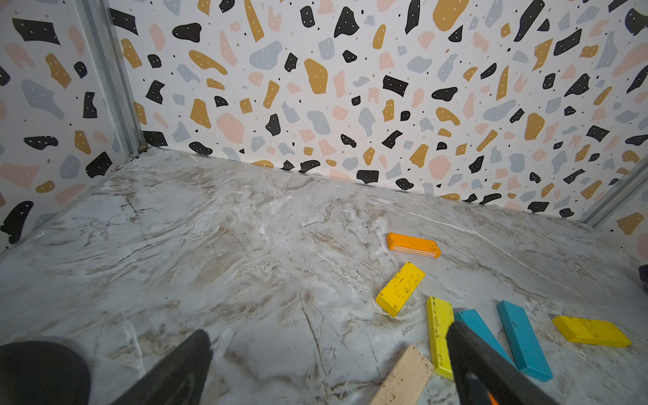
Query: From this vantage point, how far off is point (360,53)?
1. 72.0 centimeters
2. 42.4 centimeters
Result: 2
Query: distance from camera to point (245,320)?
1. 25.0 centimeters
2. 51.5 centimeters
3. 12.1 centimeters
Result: 1
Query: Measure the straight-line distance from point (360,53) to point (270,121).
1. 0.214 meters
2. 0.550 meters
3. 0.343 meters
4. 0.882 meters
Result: 1
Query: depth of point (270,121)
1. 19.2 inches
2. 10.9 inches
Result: 1
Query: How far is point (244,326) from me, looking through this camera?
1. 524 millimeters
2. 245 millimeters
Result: 2
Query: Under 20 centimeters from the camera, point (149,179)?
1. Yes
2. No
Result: 2
